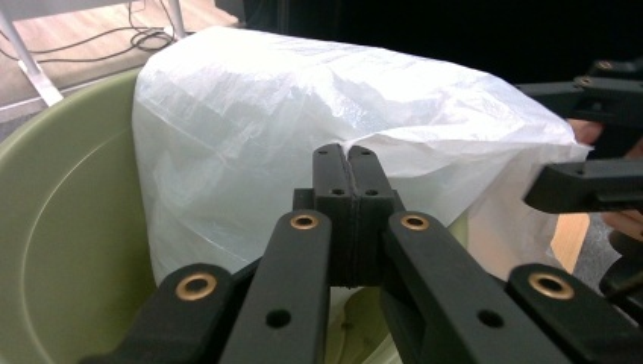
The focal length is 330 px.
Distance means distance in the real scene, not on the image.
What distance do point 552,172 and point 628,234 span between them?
10.6 cm

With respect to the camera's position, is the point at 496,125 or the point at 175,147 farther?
the point at 175,147

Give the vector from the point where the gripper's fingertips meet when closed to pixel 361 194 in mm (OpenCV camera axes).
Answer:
(6, 8, -22)

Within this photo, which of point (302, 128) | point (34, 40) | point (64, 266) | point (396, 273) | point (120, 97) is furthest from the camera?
point (34, 40)

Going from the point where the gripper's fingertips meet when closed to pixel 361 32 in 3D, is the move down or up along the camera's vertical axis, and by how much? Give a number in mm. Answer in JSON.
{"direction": "up", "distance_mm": 621}

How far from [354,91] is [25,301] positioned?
0.545 feet

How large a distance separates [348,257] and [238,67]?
0.12m

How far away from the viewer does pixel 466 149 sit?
123 mm

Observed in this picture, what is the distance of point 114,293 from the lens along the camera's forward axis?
20.0 cm

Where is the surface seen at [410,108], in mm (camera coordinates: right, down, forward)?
(39, -33, 146)

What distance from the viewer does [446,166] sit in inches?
4.91

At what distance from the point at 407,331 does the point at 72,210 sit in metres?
0.19

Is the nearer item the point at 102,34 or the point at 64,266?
the point at 64,266

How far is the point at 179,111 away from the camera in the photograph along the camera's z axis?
17.1 cm

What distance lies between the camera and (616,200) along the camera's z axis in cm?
13.8

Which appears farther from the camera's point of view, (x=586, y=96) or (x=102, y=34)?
(x=102, y=34)

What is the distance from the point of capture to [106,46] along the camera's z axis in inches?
70.66

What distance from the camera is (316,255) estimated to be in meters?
0.07

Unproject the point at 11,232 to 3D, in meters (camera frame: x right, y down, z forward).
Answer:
(-0.135, 0.022, 0.142)

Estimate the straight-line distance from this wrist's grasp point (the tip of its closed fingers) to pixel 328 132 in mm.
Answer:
33

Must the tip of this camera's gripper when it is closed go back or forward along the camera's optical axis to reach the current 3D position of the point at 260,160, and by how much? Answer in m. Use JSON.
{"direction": "forward", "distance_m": 0.043}

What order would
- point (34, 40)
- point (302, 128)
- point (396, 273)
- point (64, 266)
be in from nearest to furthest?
point (396, 273)
point (302, 128)
point (64, 266)
point (34, 40)

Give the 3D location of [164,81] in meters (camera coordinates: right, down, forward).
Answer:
(-0.086, -0.055, 0.178)

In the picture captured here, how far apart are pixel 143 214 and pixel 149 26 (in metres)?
2.19

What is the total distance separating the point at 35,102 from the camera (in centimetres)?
140.4

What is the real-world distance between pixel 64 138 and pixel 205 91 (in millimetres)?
82

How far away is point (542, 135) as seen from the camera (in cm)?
14.2
